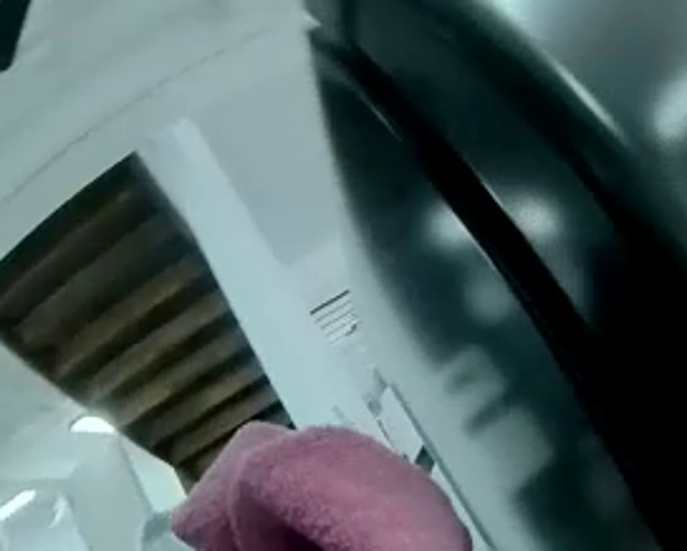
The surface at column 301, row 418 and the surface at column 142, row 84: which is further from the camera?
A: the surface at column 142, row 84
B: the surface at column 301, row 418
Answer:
A
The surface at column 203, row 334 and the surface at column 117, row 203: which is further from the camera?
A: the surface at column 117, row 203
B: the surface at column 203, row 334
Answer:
B
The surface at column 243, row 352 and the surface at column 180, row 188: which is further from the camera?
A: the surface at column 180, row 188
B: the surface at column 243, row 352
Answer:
B
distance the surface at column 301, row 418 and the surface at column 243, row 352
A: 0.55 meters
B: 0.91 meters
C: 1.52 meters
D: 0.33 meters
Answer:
C
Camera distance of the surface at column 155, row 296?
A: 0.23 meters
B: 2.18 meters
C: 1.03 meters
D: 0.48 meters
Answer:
B
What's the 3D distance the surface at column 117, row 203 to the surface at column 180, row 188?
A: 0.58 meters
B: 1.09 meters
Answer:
A
